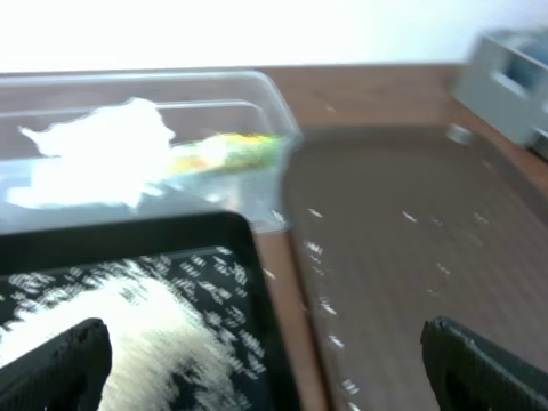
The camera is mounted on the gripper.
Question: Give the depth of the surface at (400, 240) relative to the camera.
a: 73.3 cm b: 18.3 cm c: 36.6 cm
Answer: c: 36.6 cm

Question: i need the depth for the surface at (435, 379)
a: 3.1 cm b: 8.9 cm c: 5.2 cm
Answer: b: 8.9 cm

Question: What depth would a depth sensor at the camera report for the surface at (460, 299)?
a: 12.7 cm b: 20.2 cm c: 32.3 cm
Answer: c: 32.3 cm

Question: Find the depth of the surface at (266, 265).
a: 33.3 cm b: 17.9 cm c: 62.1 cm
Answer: a: 33.3 cm

